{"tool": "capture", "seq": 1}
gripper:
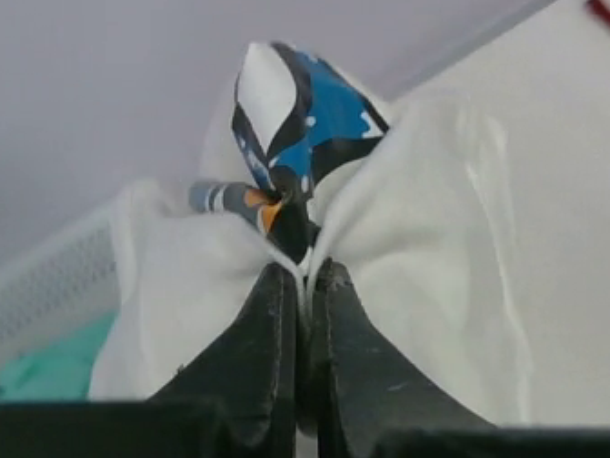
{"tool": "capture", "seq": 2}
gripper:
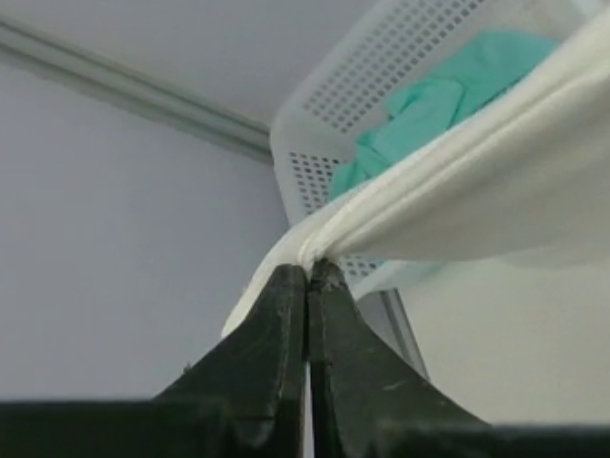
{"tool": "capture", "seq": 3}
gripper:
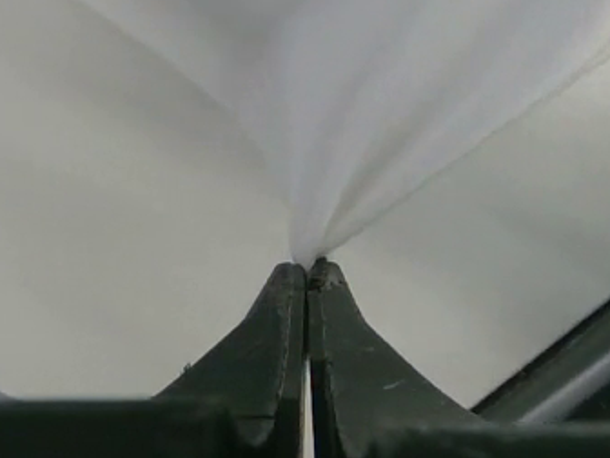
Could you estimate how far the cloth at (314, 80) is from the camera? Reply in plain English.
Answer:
21.3 cm, roughly.
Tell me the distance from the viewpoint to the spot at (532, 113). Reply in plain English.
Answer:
Estimated at 20.6 cm.
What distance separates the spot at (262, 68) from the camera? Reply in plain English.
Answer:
21.4 cm, roughly.
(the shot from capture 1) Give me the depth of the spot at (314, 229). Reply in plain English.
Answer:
15.5 cm or so.
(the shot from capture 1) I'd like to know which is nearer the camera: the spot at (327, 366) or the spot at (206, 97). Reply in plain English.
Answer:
Going with the spot at (327, 366).
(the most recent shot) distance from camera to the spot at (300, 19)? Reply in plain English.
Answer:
It's about 20.1 cm away.
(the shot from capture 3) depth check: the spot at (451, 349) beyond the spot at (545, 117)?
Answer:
Yep
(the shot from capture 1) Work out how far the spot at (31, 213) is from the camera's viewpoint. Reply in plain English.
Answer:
Roughly 65.6 cm from the viewpoint.
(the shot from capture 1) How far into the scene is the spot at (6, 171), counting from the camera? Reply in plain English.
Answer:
Roughly 60.8 cm from the viewpoint.
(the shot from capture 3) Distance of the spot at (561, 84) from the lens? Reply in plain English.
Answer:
Depth: 19.7 cm.
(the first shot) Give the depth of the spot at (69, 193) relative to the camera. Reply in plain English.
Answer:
The depth is 66.3 cm.
